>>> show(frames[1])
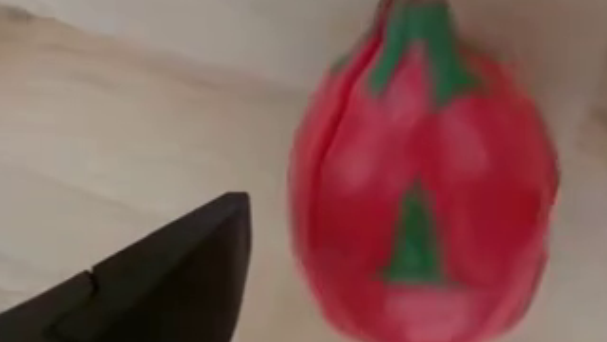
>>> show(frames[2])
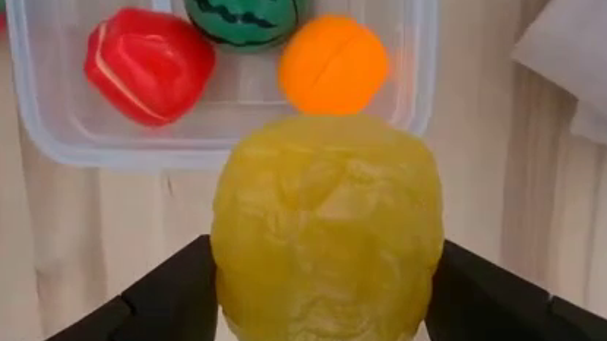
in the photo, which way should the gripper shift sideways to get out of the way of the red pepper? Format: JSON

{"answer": "right"}

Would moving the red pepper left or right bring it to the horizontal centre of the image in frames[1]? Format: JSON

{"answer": "left"}

